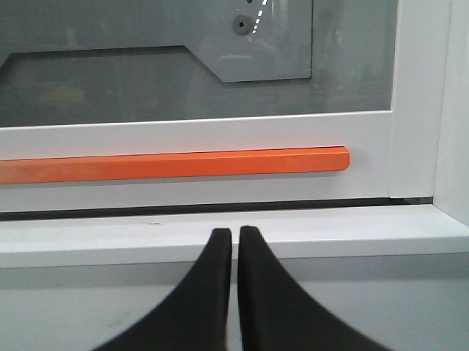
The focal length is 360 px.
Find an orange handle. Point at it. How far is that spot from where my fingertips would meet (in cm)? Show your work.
Where the fingertips would meet: at (235, 254), depth ~ 12.0 cm
Orange handle: at (172, 165), depth ~ 40.8 cm
Forward = object depth - fingertip depth = 40.8 - 12.0 = 28.8 cm
Right of the fingertips ~ -7.1 cm
Down from the fingertips ~ -2.9 cm
Total distance = sqrt(forward**2 + right**2 + down**2) = sqrt(28.8**2 + (-7.1)**2 + (-2.9)**2) = 29.8 cm
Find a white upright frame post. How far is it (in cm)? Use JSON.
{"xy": [418, 102], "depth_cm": 40.3}
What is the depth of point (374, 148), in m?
0.42
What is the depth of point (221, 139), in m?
0.42
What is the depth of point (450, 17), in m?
0.38
